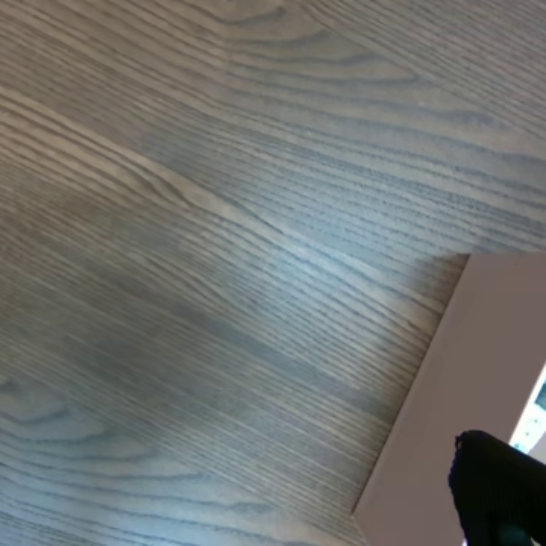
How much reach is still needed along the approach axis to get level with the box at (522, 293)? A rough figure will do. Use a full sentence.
Along where the gripper points, the separation between its tips and the box at (522, 293) is 0.15 m.
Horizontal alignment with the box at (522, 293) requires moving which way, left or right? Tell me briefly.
Measured against the claw, the box at (522, 293) lies right.
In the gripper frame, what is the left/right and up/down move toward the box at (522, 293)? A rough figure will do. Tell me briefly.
Move 0.15 m right and 0.04 m down.
